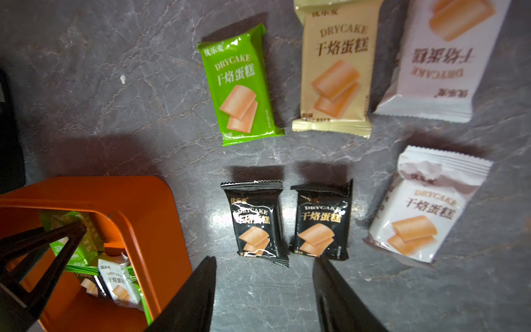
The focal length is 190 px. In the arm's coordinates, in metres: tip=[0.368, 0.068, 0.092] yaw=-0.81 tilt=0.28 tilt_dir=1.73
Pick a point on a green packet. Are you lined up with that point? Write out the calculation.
Green packet: at (233, 57)
Spot straight below the gripper: (284, 193)
Offset right in the image ≈ -0.038 m
Offset up in the image ≈ 0.102 m
Image right, in the arm's axes = (cos(yaw), sin(yaw)) = (cos(-0.81), sin(-0.81)) = (0.689, -0.724)
Image up, in the arm's axes = (-sin(yaw), cos(yaw)) = (0.724, 0.689)
Move = offset right · image right + offset up · image up = -0.038 · (0.689, -0.724) + 0.102 · (0.724, 0.689) = (0.048, 0.098) m
New position = tip + move = (0.368, 0.068) + (0.048, 0.098) = (0.416, 0.166) m
Length of the move = √(0.048² + 0.098²) = 0.109 m
Lined up (within 0.02 m)? 0.109 ≥ 0.02, so no
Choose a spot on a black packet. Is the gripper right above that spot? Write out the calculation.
Black packet: at (253, 196)
Spot straight below the gripper: (284, 193)
Offset right in the image ≈ -0.025 m
Offset up in the image ≈ 0.001 m
Image right, in the arm's axes = (cos(yaw), sin(yaw)) = (cos(-0.81), sin(-0.81)) = (0.689, -0.724)
Image up, in the arm's axes = (-sin(yaw), cos(yaw)) = (0.724, 0.689)
Move = offset right · image right + offset up · image up = -0.025 · (0.689, -0.724) + 0.001 · (0.724, 0.689) = (-0.017, 0.019) m
New position = tip + move = (0.368, 0.068) + (-0.017, 0.019) = (0.351, 0.087) m
Length of the move = √((-0.017)² + 0.019²) = 0.025 m
Lined up (within 0.02 m)? 0.025 ≥ 0.02, so no
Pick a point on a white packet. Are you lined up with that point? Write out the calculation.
White packet: at (439, 178)
Spot straight below the gripper: (284, 193)
Offset right in the image ≈ 0.109 m
Offset up in the image ≈ 0.029 m
Image right, in the arm's axes = (cos(yaw), sin(yaw)) = (cos(-0.81), sin(-0.81)) = (0.689, -0.724)
Image up, in the arm's axes = (-sin(yaw), cos(yaw)) = (0.724, 0.689)
Move = offset right · image right + offset up · image up = 0.109 · (0.689, -0.724) + 0.029 · (0.724, 0.689) = (0.096, -0.059) m
New position = tip + move = (0.368, 0.068) + (0.096, -0.059) = (0.464, 0.009) m
Length of the move = √(0.096² + (-0.059)²) = 0.113 m
Lined up (within 0.02 m)? 0.113 ≥ 0.02, so no
